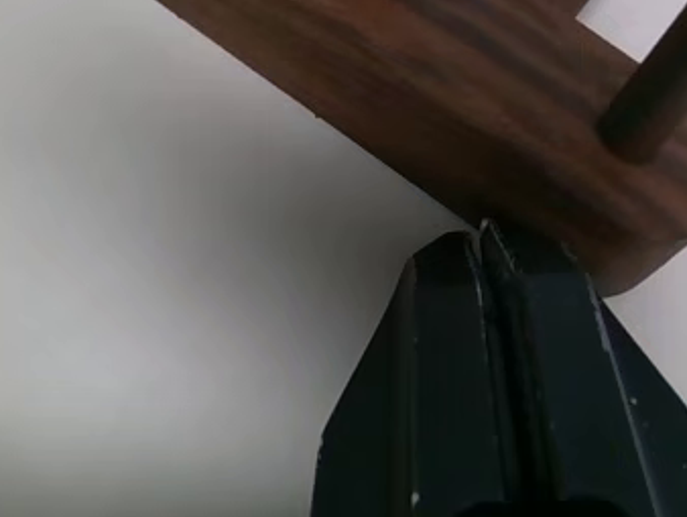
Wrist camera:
From the viewpoint of this photo, the spot at column 328, row 237 is 104 millimetres away.
The depth of the spot at column 549, row 224 is 94 millimetres.
Looking through the camera, the spot at column 505, row 161 is about 91 millimetres away.
Measured from the camera, the spot at column 269, row 80 is 113 millimetres away.
Measured point to point, the spot at column 328, row 100 and the spot at column 549, row 224 are 34 millimetres apart.
The z-distance from the camera to the spot at column 328, row 100 is 107 millimetres.
distance from the spot at column 505, row 161 to the spot at column 531, row 198 is roughly 6 millimetres
The spot at column 269, row 80 and the spot at column 492, row 92 are 36 millimetres apart.
